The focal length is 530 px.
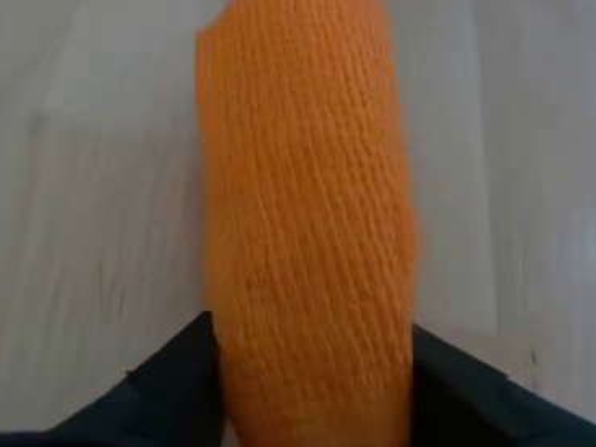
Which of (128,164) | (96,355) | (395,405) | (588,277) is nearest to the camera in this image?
(395,405)

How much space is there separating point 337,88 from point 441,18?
0.110m

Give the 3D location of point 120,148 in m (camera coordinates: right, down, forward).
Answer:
(-0.045, -0.019, 0.131)

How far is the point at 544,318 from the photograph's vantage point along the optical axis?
141 millimetres

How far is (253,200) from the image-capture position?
0.089 metres

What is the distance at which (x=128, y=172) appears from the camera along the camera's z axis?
5.06 inches

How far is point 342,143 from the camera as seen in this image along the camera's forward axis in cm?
8.9

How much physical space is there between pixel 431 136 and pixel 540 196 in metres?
0.036

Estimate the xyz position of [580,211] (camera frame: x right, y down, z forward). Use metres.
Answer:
(0.082, -0.003, 0.161)

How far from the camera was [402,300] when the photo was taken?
8.6cm

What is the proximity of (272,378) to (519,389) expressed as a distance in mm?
35

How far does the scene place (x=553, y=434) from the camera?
0.061 meters

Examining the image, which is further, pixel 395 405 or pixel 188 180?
pixel 188 180

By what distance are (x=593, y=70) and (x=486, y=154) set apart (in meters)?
0.063

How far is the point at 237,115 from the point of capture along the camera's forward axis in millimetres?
94

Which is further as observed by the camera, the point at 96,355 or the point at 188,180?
the point at 188,180

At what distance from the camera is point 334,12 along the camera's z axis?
0.320 ft

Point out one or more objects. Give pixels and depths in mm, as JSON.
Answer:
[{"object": "bandage", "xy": [310, 240], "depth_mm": 85}]
